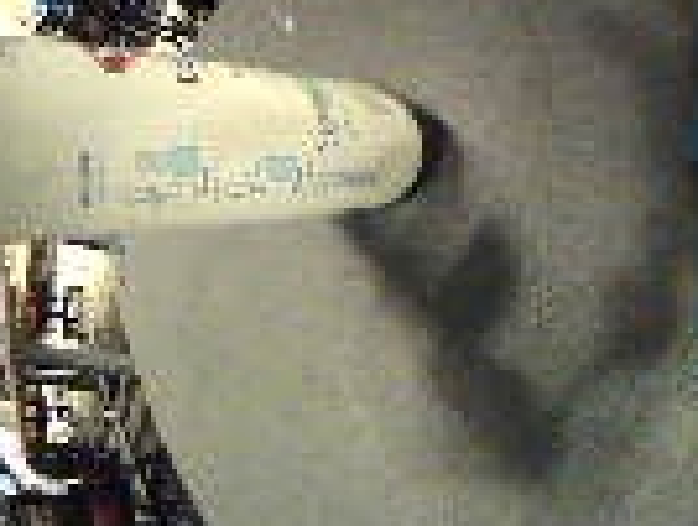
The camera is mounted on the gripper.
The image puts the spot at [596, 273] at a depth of 4.6 in.
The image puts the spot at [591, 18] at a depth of 4.6 in.
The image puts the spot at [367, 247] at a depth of 7.4 in.
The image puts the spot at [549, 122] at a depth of 5.1 in.
